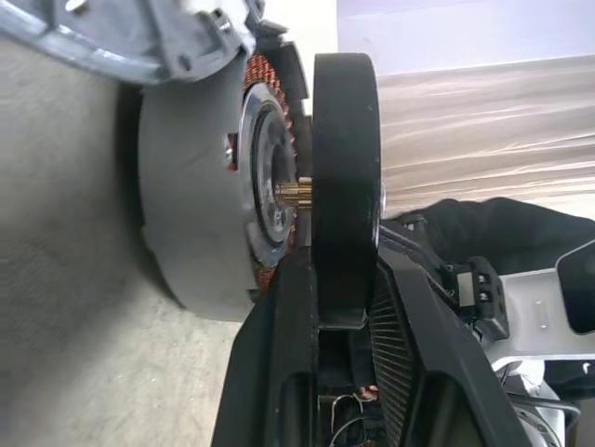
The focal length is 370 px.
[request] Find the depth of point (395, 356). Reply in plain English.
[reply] Point (395, 356) sits 6.7 centimeters from the camera.
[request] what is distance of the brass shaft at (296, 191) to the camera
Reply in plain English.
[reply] The distance between the lens and the brass shaft at (296, 191) is 10.4 centimeters.
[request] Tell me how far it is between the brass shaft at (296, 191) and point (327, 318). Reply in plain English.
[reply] Going straight from the brass shaft at (296, 191) to point (327, 318) covers 3.7 centimeters.
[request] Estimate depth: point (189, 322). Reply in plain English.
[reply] Measured from the camera, point (189, 322) is 12.9 centimeters away.
